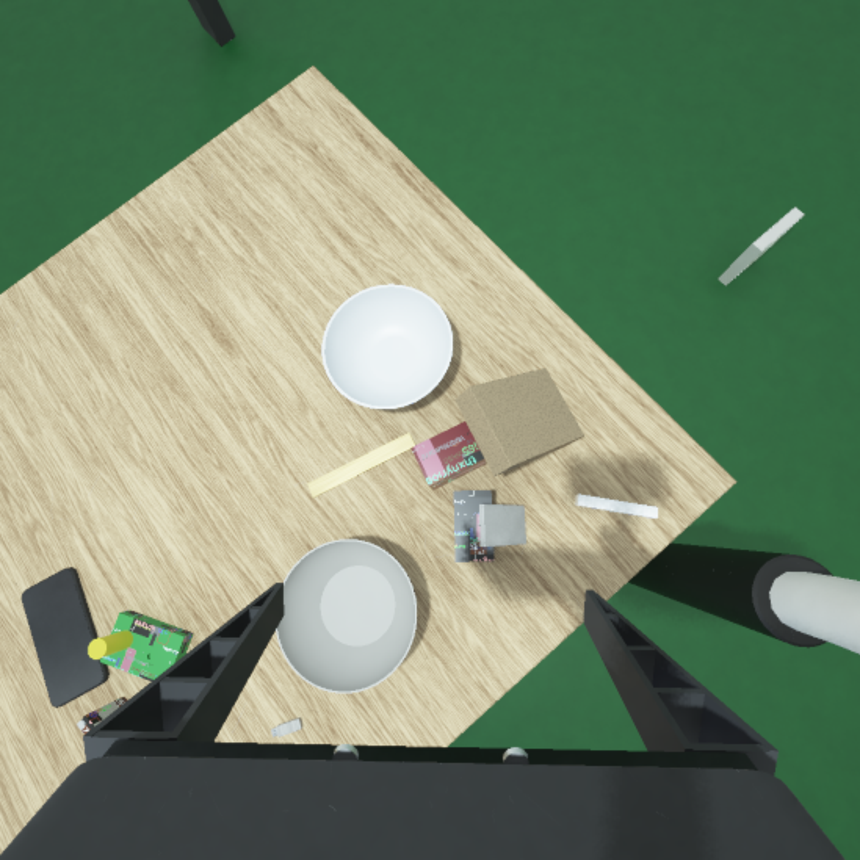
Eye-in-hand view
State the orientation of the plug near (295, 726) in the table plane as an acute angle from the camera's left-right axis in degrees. 19
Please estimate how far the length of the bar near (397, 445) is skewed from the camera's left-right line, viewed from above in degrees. 26
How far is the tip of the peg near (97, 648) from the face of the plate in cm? 3.8
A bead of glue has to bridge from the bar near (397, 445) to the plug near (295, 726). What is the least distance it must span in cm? 23.5
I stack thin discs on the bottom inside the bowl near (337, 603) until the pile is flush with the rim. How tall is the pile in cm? 5.1
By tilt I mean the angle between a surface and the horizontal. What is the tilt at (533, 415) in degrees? 36
